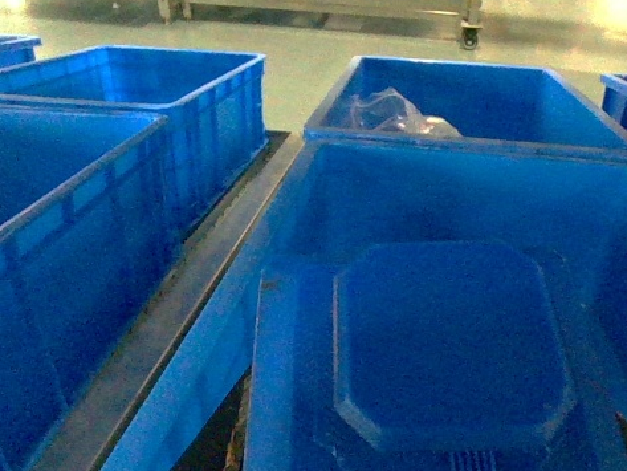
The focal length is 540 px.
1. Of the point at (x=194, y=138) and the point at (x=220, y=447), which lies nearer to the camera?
point at (x=220, y=447)
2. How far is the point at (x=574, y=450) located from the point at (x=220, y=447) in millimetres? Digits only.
43
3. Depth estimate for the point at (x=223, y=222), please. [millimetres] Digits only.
718
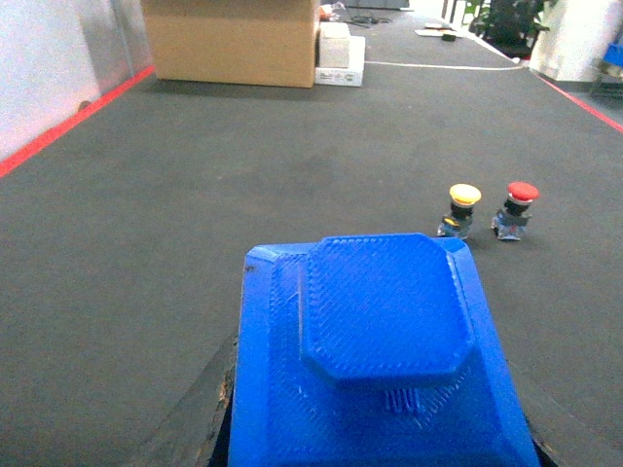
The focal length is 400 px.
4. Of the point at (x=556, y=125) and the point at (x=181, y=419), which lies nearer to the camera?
point at (x=181, y=419)
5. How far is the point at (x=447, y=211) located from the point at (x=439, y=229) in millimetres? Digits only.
80
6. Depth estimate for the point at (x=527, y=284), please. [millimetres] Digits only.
499
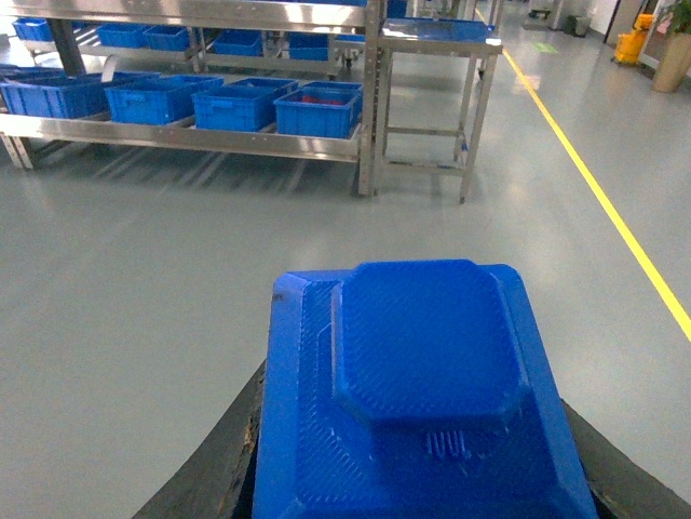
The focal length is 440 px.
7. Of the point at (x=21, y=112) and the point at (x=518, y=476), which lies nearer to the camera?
point at (x=518, y=476)
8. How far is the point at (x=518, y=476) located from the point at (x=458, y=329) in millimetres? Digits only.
22
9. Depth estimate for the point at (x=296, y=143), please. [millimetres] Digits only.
2048
